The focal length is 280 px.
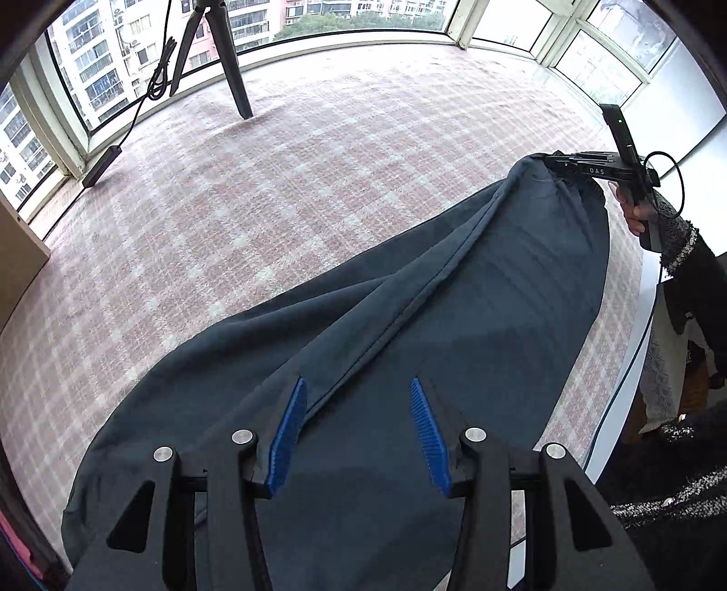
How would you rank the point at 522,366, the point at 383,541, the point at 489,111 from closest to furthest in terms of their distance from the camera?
the point at 383,541 → the point at 522,366 → the point at 489,111

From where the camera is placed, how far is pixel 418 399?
0.10 metres

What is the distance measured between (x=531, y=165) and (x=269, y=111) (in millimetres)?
322

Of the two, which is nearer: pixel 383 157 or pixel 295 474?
pixel 295 474

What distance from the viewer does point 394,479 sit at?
0.509ft

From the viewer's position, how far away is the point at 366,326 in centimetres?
17.7

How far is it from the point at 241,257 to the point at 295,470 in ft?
0.49

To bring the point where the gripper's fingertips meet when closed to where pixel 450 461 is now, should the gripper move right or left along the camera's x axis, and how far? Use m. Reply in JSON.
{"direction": "right", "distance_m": 0.026}

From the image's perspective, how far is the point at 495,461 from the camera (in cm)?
6.1

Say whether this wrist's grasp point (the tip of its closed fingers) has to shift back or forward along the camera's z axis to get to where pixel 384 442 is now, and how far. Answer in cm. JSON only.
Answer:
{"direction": "forward", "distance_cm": 3.2}

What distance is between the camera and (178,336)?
163mm

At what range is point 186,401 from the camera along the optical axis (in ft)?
0.49

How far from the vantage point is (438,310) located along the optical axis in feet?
0.64

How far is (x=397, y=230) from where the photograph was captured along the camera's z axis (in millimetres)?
215

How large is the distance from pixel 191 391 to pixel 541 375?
0.27m

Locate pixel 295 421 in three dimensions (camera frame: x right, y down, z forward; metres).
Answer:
(-0.024, 0.041, 0.092)

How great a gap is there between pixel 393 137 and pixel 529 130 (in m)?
0.29

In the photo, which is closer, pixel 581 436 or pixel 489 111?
pixel 581 436

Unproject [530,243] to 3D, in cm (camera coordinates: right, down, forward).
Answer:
(16.4, -6.2, 22.7)

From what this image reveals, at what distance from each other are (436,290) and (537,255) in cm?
12.4

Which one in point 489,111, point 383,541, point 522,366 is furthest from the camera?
point 489,111

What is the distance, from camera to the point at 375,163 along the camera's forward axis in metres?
0.23

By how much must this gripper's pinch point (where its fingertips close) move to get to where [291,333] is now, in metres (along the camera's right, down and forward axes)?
(-0.044, -0.018, 0.043)

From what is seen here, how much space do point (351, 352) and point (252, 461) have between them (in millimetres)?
109

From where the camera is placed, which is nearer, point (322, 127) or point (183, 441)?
point (183, 441)

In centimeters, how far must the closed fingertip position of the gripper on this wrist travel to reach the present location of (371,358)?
4.4

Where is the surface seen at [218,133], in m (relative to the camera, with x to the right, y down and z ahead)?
(-0.148, -0.180, 0.219)
